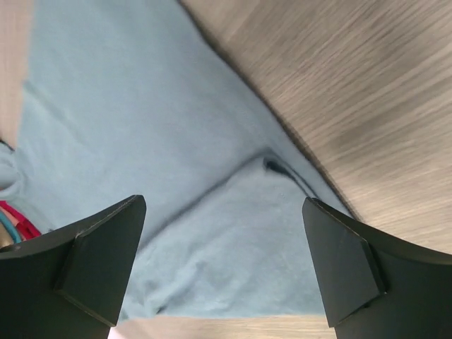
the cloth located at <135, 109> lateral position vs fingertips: Left 7.2 cm.
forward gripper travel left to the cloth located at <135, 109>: 9.9 cm.
